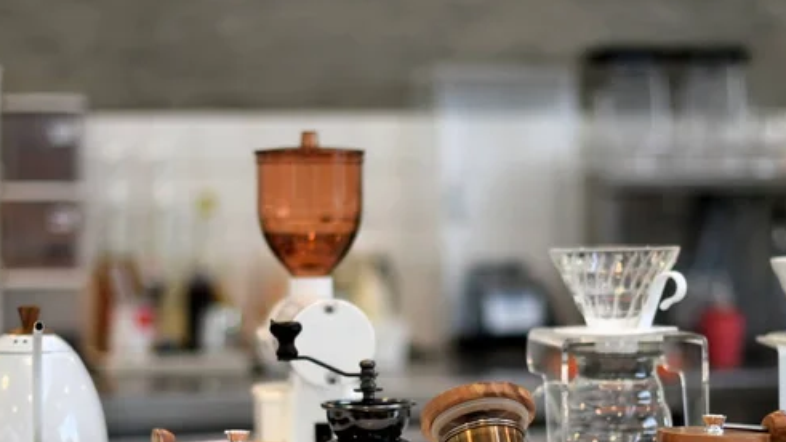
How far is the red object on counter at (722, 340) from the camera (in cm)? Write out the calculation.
Endpoints: (722, 304), (722, 369)
Real size ≈ 19.4 cm
Apparent size = 369 - 304 = 65 px
Focal length ≈ 1480 px
Distance = focal length · real size / apparent size = 1480 · 19.4 / 65 = 441.7 cm
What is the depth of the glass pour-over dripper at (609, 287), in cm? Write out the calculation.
Endpoints: (564, 282), (686, 282)
Real size ≈ 12.8 cm
Apparent size = 686 - 564 = 122 px
Distance = focal length · real size / apparent size = 1480 · 12.8 / 122 = 155.3 cm
